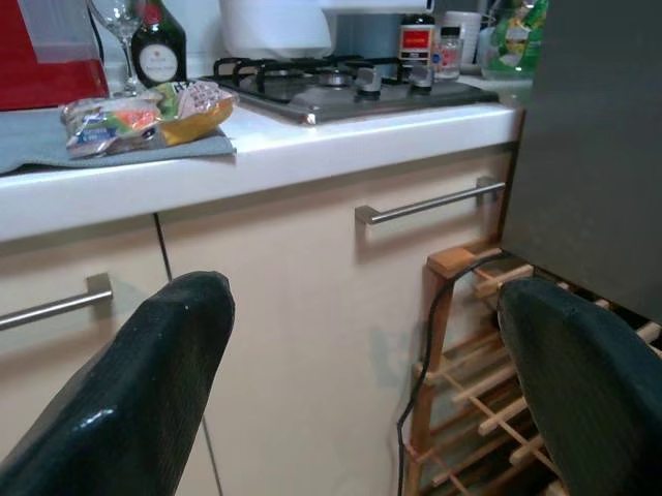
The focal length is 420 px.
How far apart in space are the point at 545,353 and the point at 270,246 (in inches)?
13.26

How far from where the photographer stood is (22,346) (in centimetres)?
31.8

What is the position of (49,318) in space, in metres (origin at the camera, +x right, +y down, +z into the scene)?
(-0.213, 0.050, 0.316)

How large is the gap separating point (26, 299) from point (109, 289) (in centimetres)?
5.5

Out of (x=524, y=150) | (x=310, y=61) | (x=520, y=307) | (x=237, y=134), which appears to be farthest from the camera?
(x=310, y=61)

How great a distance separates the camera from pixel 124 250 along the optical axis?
329 mm

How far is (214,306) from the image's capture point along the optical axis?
3.53 inches

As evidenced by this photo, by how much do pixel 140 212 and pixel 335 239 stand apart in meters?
0.20

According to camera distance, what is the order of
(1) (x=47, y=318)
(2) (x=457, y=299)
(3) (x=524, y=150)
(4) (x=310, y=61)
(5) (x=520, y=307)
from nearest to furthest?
(5) (x=520, y=307), (1) (x=47, y=318), (3) (x=524, y=150), (2) (x=457, y=299), (4) (x=310, y=61)

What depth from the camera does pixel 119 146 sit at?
31.1cm

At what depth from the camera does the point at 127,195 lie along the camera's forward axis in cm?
30.3

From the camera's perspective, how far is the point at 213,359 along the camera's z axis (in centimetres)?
9.0

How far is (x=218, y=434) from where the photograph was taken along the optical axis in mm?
467

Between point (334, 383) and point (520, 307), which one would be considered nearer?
point (520, 307)

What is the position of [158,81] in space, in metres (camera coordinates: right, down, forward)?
(-0.283, -0.279, 0.684)

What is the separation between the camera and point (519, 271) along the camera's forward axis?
50.0 centimetres

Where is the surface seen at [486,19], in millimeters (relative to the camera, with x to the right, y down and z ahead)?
(326, -495, 888)

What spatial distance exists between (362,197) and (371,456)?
448 mm

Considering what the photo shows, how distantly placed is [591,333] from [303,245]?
36.0 centimetres

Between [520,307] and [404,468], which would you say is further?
[404,468]

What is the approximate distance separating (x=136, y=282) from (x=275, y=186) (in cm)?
14.0

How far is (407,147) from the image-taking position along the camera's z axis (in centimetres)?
42.9
